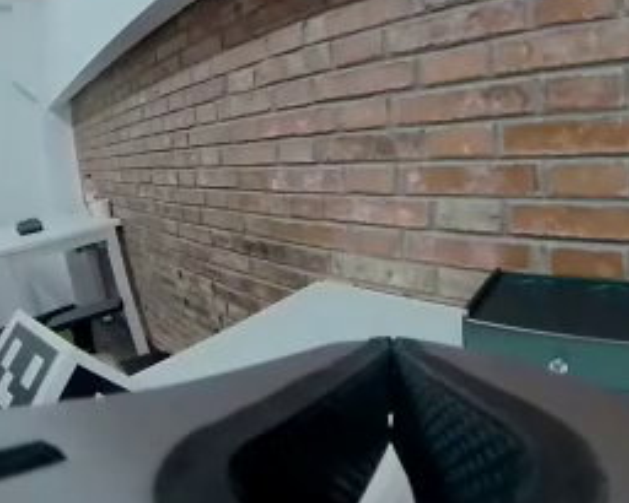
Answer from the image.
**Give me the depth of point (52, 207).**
2360 mm.

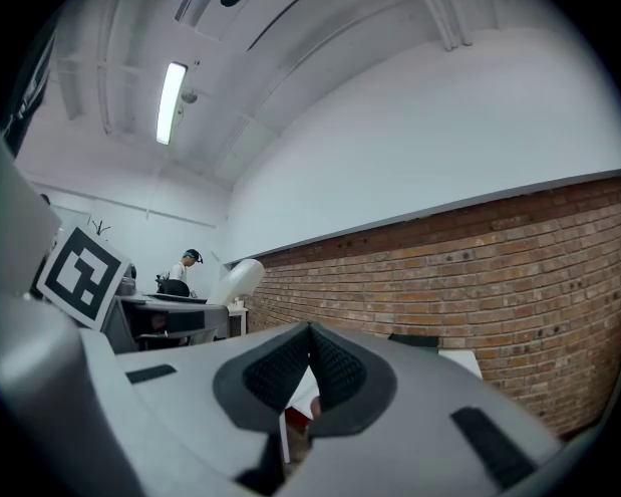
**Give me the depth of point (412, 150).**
652 mm.

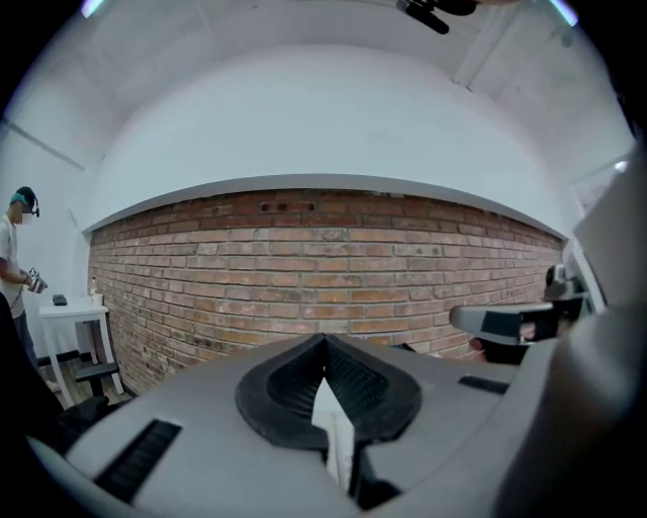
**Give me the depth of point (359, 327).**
537 mm.

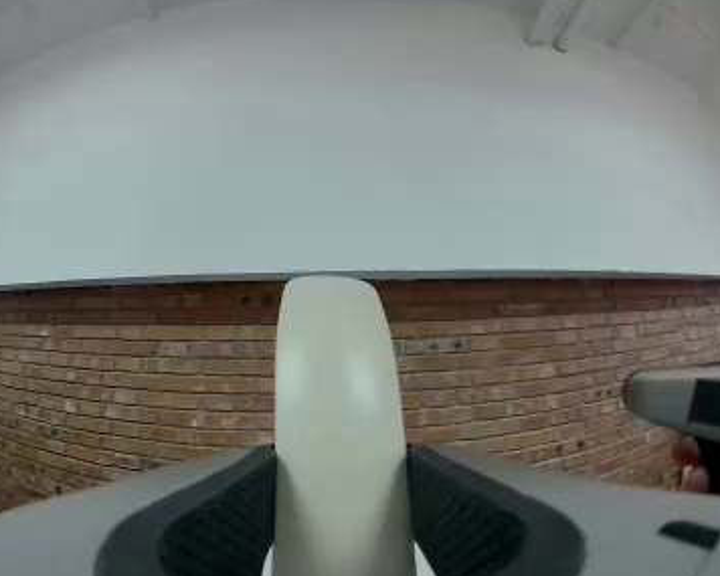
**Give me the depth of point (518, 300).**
1093 mm.

